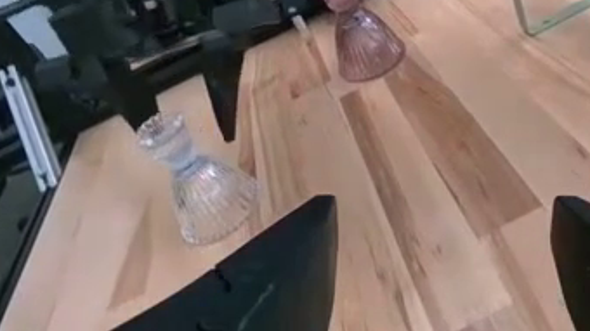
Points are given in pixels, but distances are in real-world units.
From the spot at pixel (544,253) to the spot at pixel (304,163) it is 226 mm.
The depth at the spot at pixel (304,163) is 471 mm.
Comparing the spot at pixel (587,253) and the spot at pixel (450,328), the more distant object is the spot at pixel (450,328).
Looking through the camera, the spot at pixel (509,252) is about 303 mm away.
The spot at pixel (544,253) appears at a camera distance of 290 mm.
Looking at the spot at pixel (226,170) and the spot at pixel (268,238), what sits nearer the lens is the spot at pixel (268,238).
